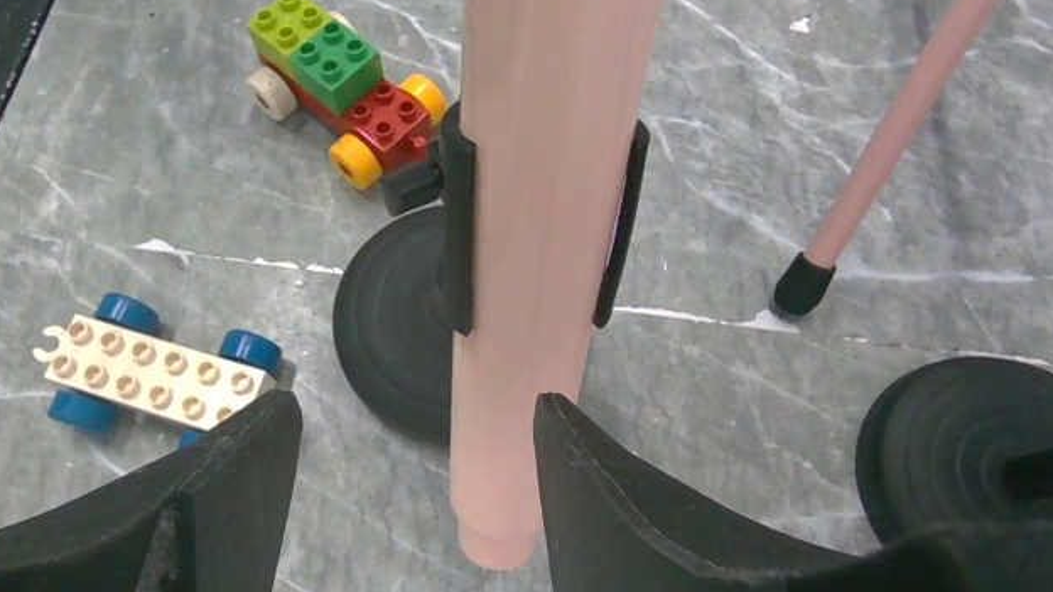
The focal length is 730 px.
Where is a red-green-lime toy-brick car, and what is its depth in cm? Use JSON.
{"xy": [318, 75], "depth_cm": 34.8}
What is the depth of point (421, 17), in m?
0.42
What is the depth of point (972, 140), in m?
0.37
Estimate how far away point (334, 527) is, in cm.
31.9
